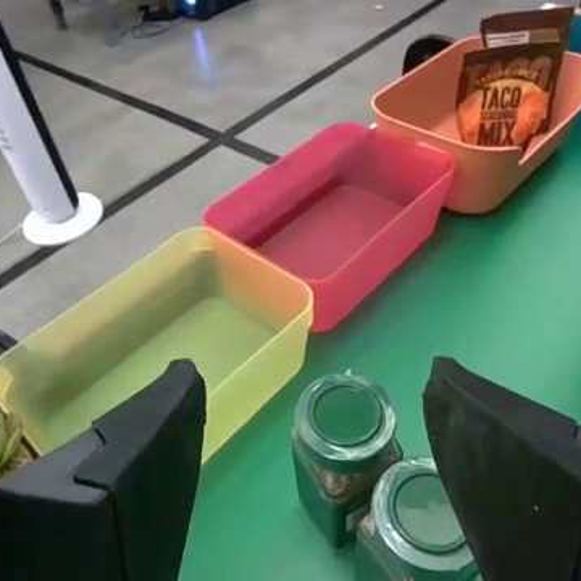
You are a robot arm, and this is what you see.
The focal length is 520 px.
Q1. Relative to the gripper, is the dark green jar seen at <344, 433> on the left? Answer yes or no.
A1. No.

Q2. Relative to the gripper, is the pink tray seen at <333, 212> on the left? Answer yes or no.
A2. No.

Q3. What's the approach distance from the fingertips to the pink tray seen at <333, 212>?
A3. Around 40.1cm.

